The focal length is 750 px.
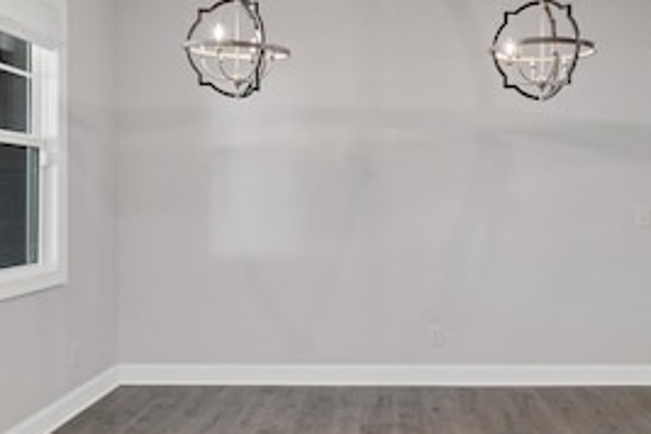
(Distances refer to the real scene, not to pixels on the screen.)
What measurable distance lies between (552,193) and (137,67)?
3.00 meters

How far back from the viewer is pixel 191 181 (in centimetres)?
531

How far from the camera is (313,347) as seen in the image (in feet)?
17.4

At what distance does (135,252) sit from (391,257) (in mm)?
1769

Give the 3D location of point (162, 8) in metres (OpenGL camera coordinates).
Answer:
(-1.12, 1.45, -5.30)

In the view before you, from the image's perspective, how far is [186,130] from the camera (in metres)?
5.31

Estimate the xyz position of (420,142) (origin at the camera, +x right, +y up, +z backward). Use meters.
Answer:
(0.67, 0.52, -5.18)

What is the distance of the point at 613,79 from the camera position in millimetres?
5036

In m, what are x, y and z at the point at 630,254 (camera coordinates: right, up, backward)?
(2.12, -0.26, -5.06)

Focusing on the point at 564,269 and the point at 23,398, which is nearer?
the point at 23,398

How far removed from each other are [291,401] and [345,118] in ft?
6.29

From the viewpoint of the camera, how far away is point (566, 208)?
5088 mm

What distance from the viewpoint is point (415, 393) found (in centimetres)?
500

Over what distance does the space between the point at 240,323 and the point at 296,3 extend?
7.40 ft

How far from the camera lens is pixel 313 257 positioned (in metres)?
5.27

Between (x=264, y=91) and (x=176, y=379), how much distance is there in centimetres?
207

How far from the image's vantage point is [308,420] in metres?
4.44

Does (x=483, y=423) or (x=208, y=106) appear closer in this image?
(x=483, y=423)

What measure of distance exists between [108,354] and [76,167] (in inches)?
51.8

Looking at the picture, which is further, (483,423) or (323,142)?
(323,142)

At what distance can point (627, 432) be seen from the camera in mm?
4054
